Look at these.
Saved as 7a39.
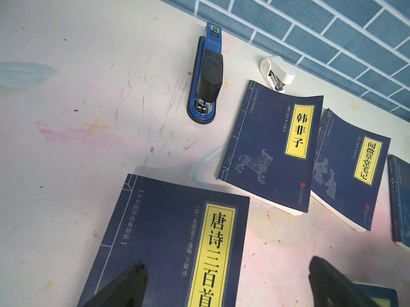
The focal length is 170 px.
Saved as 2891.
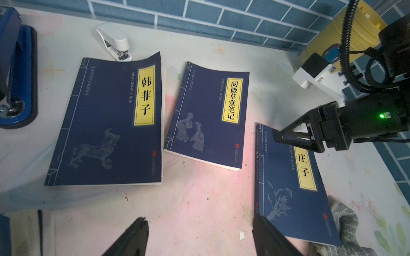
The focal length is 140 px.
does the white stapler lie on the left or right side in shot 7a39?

right

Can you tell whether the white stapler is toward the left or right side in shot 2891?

left

